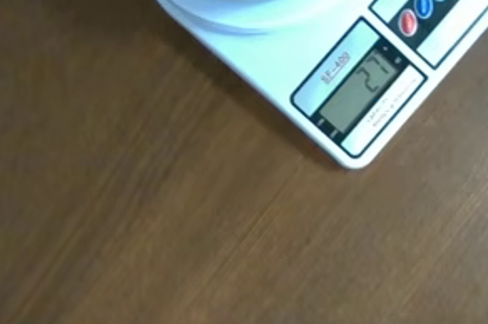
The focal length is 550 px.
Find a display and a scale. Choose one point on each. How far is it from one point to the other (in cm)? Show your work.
Display: at (370, 77), depth ≈ 32.9 cm
Scale: at (345, 42), depth ≈ 32.7 cm
Offset across the image ≈ 2.6 cm
Depth offset = 32.9 − 32.7 = 0.2 cm
Distance = √(offset across the image² + depth offset²) = √(2.6² + 0.2²) = 2.6 cm
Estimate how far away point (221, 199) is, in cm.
34.5
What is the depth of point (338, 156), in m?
0.329
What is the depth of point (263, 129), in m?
0.347
